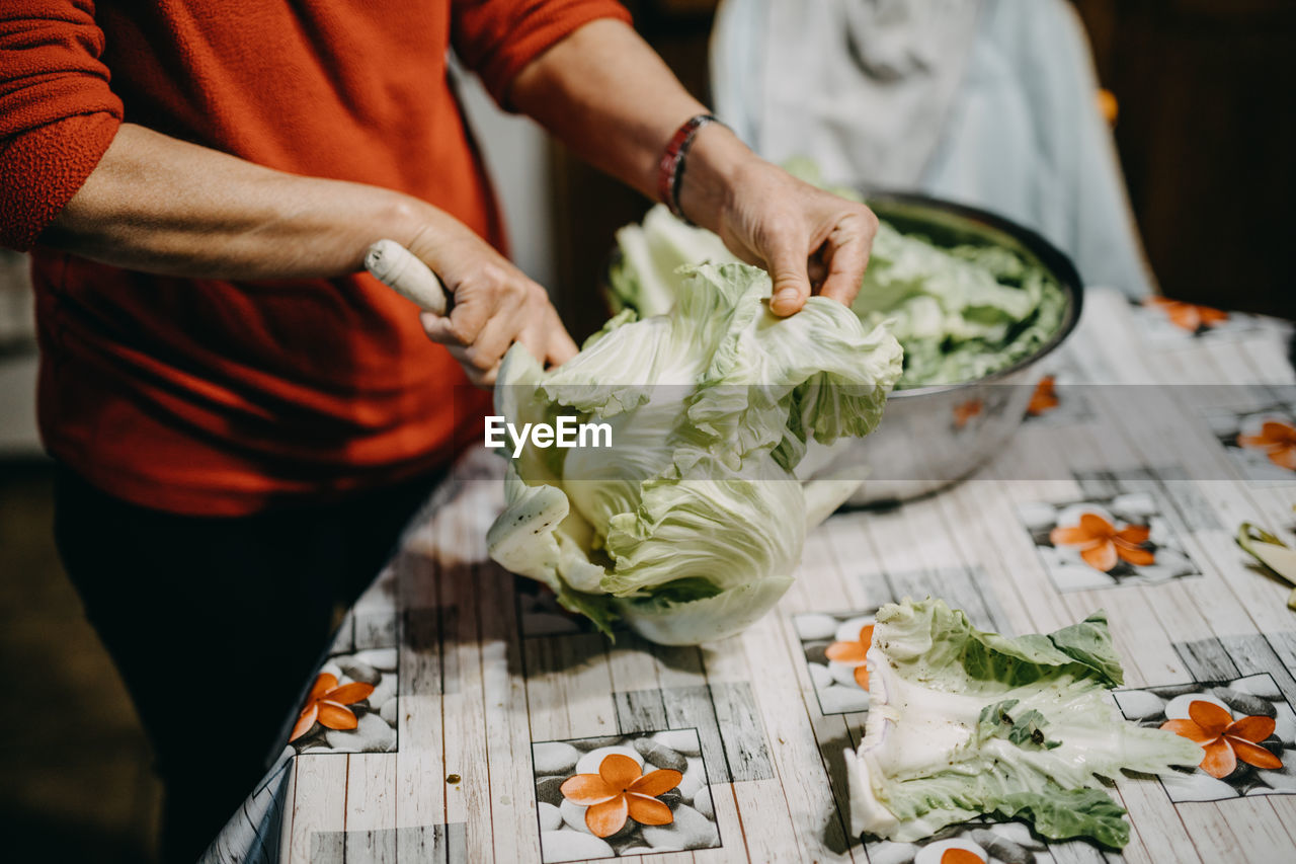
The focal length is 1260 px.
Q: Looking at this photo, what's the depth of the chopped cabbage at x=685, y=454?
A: 71.1 cm
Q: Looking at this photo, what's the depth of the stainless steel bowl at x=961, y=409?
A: 84.7 cm
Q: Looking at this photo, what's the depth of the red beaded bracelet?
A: 89.9 cm
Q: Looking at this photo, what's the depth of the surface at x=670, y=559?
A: 72.7 cm
